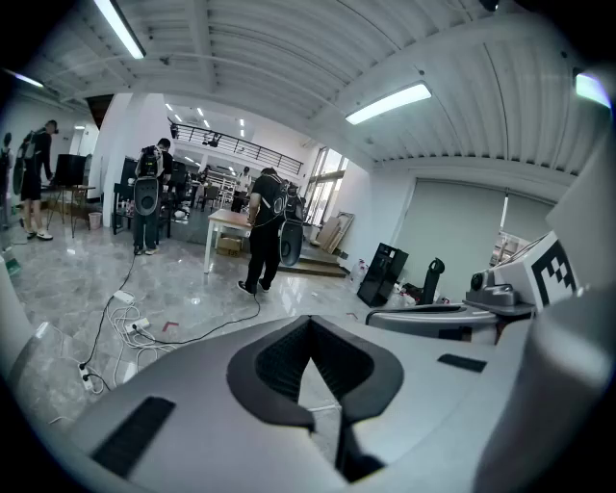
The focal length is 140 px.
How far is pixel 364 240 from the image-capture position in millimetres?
3438

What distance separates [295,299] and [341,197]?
363.3 cm

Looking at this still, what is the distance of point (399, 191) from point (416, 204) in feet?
1.540

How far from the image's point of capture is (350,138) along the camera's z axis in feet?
8.809

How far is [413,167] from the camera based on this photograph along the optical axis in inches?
95.62

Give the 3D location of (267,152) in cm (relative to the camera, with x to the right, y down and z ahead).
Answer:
(-221.8, -497.2, 690.1)

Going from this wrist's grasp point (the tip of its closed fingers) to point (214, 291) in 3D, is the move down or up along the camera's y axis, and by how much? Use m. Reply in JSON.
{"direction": "down", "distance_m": 0.487}

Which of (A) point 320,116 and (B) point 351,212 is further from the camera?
(B) point 351,212

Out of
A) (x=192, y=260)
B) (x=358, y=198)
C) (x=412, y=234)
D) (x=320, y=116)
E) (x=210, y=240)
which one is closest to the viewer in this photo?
(x=210, y=240)

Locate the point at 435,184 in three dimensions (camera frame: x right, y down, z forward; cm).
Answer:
(251.7, -120.5, 221.9)

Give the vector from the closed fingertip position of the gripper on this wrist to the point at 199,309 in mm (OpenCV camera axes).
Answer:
(-1063, 574, 1043)

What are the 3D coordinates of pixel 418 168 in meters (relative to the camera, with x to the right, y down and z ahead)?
(2.261, -1.571, 2.381)

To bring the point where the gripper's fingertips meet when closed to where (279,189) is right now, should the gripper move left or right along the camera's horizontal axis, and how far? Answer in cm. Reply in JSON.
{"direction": "left", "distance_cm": 30.2}

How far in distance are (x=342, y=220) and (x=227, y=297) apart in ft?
11.549

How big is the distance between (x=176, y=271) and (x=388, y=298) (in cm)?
346.1

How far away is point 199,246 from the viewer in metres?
2.409

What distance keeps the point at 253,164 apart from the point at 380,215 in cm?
702.0

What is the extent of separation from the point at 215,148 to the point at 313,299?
8460 millimetres

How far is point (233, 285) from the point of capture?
5.694ft

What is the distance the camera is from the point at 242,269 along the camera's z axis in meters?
2.213

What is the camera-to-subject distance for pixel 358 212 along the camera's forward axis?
12.333 ft

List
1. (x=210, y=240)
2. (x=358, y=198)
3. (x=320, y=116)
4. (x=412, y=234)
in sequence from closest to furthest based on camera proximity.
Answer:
1. (x=210, y=240)
2. (x=320, y=116)
3. (x=412, y=234)
4. (x=358, y=198)

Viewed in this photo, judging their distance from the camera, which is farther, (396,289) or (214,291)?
(396,289)

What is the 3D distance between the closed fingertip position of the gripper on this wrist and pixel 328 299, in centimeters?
225.2

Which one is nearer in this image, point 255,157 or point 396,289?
point 396,289

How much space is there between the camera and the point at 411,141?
1958 millimetres

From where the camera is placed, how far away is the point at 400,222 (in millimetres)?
2793
